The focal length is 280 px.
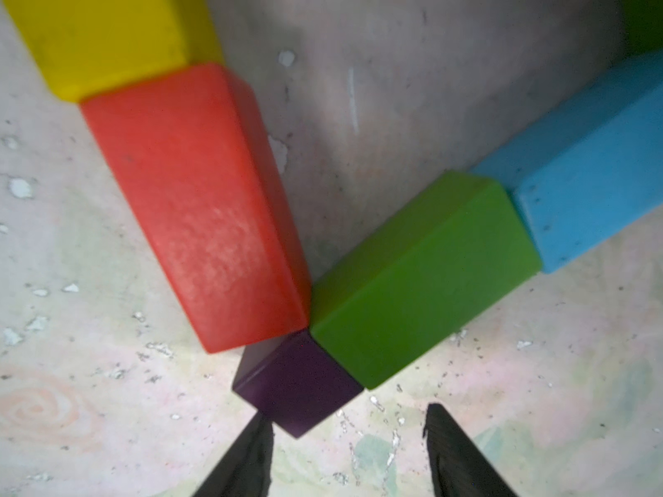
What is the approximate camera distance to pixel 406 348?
81 millimetres

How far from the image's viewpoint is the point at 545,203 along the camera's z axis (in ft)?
0.223

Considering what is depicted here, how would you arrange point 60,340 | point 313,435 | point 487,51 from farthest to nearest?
1. point 313,435
2. point 60,340
3. point 487,51

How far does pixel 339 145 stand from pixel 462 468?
0.285ft

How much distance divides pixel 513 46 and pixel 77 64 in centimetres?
10.7

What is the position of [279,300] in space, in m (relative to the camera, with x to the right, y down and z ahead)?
(-0.013, 0.013, 0.073)

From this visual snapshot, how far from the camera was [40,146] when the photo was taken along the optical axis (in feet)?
0.274

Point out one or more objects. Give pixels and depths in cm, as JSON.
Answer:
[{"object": "purple cube", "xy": [297, 382], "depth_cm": 8.4}]

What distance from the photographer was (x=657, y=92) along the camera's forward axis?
0.203 feet

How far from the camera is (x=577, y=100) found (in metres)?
0.082

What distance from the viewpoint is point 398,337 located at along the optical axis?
0.260 feet

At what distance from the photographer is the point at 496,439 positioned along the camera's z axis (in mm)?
140

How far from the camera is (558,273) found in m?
0.108

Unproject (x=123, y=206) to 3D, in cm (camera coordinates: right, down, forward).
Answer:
(-6.5, -1.2, 9.1)

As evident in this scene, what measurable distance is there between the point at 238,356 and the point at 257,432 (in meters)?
0.036

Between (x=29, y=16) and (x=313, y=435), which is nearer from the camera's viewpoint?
(x=29, y=16)

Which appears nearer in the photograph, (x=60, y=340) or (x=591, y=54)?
(x=591, y=54)

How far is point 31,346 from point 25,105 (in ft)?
0.257
